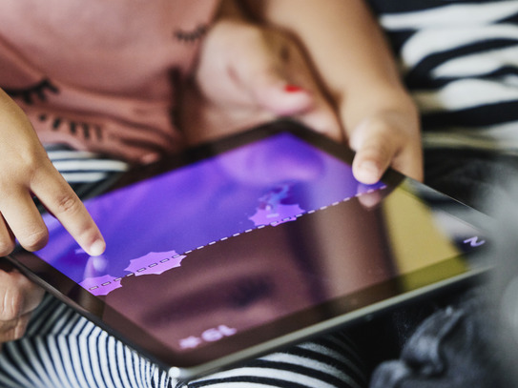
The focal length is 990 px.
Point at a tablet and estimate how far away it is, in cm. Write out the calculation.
Location: (255, 250)
Edge pixels: (14, 265), (484, 219)
Size in pixels = √((484 - 14)² + (265 - 219)²) = 472 px
Actual size ≈ 22.0 cm
Distance from the camera = focal length × actual size / size in pixels = 990 × 22.0 / 472 = 46.1 cm
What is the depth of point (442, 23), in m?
0.62
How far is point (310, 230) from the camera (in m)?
0.47
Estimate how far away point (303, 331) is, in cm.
40.1
